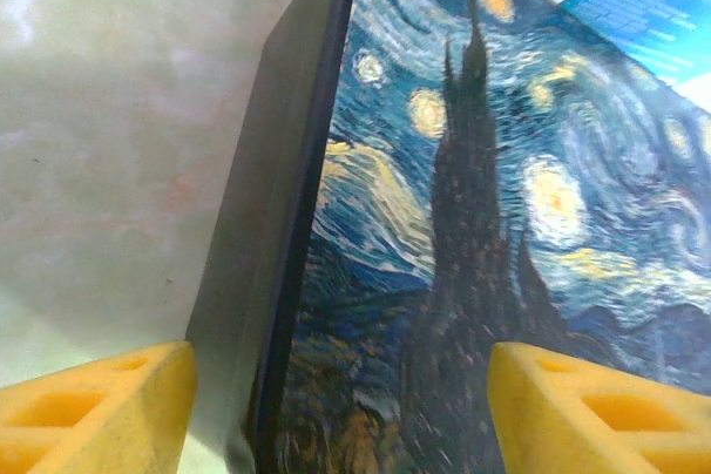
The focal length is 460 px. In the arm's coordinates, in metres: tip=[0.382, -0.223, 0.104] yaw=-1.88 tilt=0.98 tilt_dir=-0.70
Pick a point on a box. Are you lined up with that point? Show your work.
Box: at (466, 217)
Going straight down, the gripper lands at: (330, 337)
Offset right in the picture ≈ 0.042 m
Offset up in the picture ≈ 0.033 m
Picture right, in the arm's axes = (cos(yaw), sin(yaw)) = (cos(-1.88), sin(-1.88)) = (-0.304, -0.953)
Picture up, in the arm's axes = (-sin(yaw), cos(yaw)) = (0.953, -0.304)
Move = offset right × picture right + offset up × picture up = 0.042 × (-0.304, -0.953) + 0.033 × (0.953, -0.304) = (0.019, -0.050) m
New position = tip + move = (0.382, -0.223) + (0.019, -0.050) = (0.401, -0.273) m
Distance to move = √(0.019² + (-0.050)²) = 0.053 m
Lined up (within 0.02 m)? 0.053 ≥ 0.02, so no
